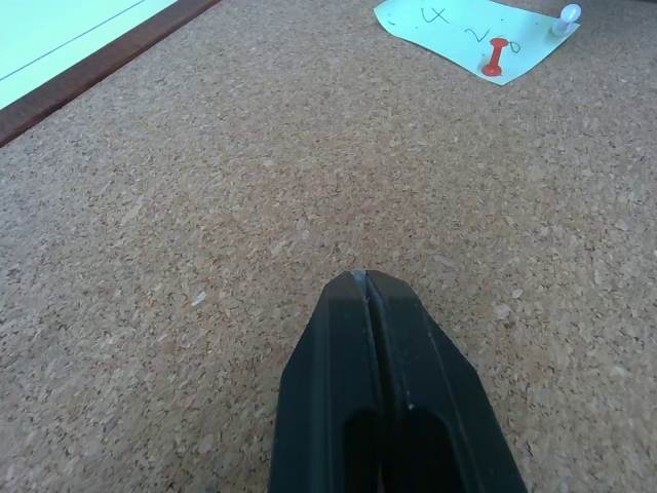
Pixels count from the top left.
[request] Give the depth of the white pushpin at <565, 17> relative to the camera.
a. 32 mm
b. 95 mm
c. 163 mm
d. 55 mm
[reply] c.
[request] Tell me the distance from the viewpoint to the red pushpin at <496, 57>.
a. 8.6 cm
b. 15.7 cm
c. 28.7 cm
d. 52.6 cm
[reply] b.
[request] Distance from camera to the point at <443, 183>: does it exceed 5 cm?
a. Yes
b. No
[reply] a.
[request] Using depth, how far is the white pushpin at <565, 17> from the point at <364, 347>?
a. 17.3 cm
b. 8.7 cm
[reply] a.
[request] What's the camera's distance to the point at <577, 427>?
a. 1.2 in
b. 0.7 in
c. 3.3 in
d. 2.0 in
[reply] c.
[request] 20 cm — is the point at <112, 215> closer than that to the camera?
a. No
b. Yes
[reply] b.
